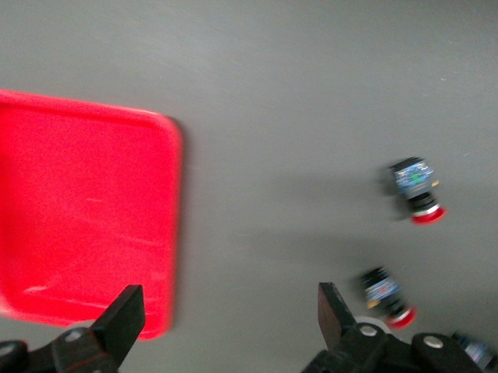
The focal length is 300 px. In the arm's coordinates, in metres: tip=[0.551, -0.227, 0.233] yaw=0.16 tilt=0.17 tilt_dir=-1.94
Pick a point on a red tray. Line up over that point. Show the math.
Red tray: at (90, 170)
Spot straight below the gripper: (258, 194)
Offset right in the picture ≈ -0.229 m
Offset up in the picture ≈ 0.035 m
Picture right, in the arm's axes = (cos(yaw), sin(yaw)) = (cos(0.16), sin(0.16)) = (0.987, 0.159)
Picture up, in the arm's axes = (-sin(yaw), cos(yaw)) = (-0.159, 0.987)
Move = offset right × picture right + offset up × picture up = -0.229 × (0.987, 0.159) + 0.035 × (-0.159, 0.987) = (-0.232, -0.002) m
Goal = tip + move = (0.551, -0.227) + (-0.232, -0.002) = (0.319, -0.229) m
Distance to move = √((-0.232)² + (-0.002)²) = 0.232 m
Lined up before moving (within 0.02 m)? 0.232 ≥ 0.02, so no
